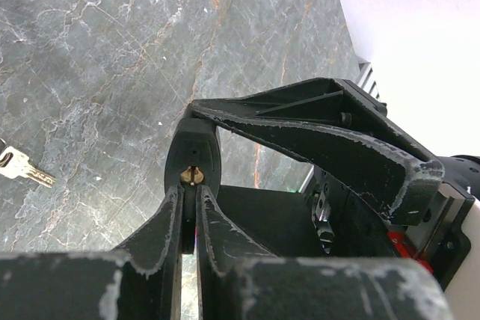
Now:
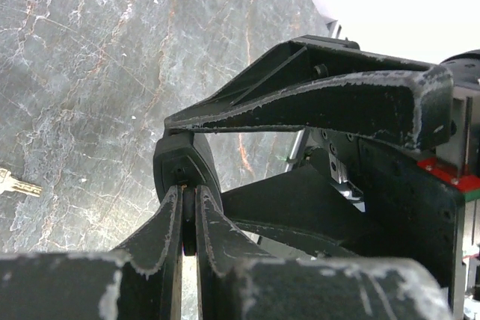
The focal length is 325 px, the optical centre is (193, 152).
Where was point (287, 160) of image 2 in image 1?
[295, 192]
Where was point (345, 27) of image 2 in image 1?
[376, 71]
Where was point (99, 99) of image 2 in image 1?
[131, 99]
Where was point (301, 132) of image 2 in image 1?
[312, 170]
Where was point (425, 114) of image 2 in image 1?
moved
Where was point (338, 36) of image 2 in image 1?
[367, 79]
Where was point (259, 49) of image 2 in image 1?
[292, 77]
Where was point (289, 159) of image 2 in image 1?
[298, 192]
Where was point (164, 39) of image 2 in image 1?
[205, 49]
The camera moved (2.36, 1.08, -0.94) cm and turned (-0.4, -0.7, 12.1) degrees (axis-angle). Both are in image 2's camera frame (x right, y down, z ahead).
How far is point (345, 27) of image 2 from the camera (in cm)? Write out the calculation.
In image 1: (376, 71)
Lens distortion: small
With the camera's turn undone = (376, 71) rotated by (0.4, 0.7, -12.1) degrees = (360, 31)
Shift in x = 360 - 345 = 15 px
Pixels from centre = 360 - 193 = 167 px
Depth = (focal length · move right - pixels from centre · move ahead) / shift = (325 · 2.36 - 167 · (-0.94)) / 15 = (767 - (-156.98)) / 15 = 923.98 / 15 = 61.6 cm
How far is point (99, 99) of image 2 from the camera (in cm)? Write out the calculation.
In image 1: (131, 99)
Lens distortion: small
With the camera's turn undone = (131, 99) rotated by (0.4, 0.7, -12.1) degrees = (125, 111)
Shift in x = 125 - 99 = 26 px
Pixels from centre = 125 - 193 = -68 px
Depth = (focal length · move right - pixels from centre · move ahead) / shift = (325 · 2.36 - (-68) · (-0.94)) / 26 = (767 - 63.92) / 26 = 703.08 / 26 = 27.0 cm
